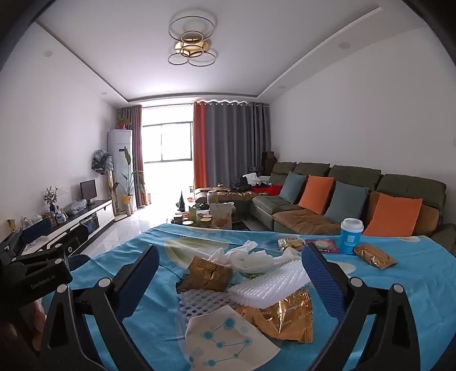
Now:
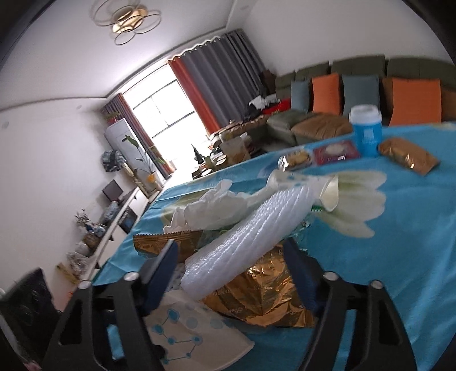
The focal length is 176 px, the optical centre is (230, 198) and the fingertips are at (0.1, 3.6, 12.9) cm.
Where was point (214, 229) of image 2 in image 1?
[246, 272]
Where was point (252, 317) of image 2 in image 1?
[273, 333]
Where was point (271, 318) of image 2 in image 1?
[284, 335]
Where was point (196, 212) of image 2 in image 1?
[238, 257]
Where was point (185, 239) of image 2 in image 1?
[224, 273]
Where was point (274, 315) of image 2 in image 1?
[288, 332]
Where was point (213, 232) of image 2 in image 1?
[245, 274]
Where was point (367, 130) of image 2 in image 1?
[350, 235]
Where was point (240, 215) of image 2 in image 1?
[266, 268]
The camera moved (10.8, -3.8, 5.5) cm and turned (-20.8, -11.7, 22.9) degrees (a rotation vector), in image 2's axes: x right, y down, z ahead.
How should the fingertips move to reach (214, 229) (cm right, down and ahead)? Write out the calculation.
In image 1: (246, 272)
Lens distortion: small
Corrected for the turn = (246, 272) rotated by (20.8, 11.7, -22.9) degrees = (295, 189)
Shift in x = 295 − 214 = 81 px
Pixels from centre = 295 − 230 = 65 px
Depth = (focal length × move right − pixels from centre × move ahead) ÷ shift = (176 × 10.8 − 65 × 5.5) ÷ 81 = (1900.8 − 357.5) ÷ 81 = 1543.3 ÷ 81 = 19.1 cm
Right of the camera ≈ -1.8 cm
Down from the camera ≈ 3.5 cm
Offset = (right, down, depth) − fingertips = (-1.8, 3.5, 19.1) − (0.1, 3.6, 12.9) = (-1.9, -0.1, 6.2) cm
Between the fingers? no
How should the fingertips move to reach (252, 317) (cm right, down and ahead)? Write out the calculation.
In image 1: (273, 333)
Lens distortion: too large to triangulate
Depth by eye ≈ 11.5 cm
Right of the camera ≈ 1.8 cm
Down from the camera ≈ 9.5 cm
Offset = (right, down, depth) − fingertips = (1.8, 9.5, 11.5) − (0.1, 3.6, 12.9) = (1.7, 5.9, -1.4) cm
Between the fingers? no
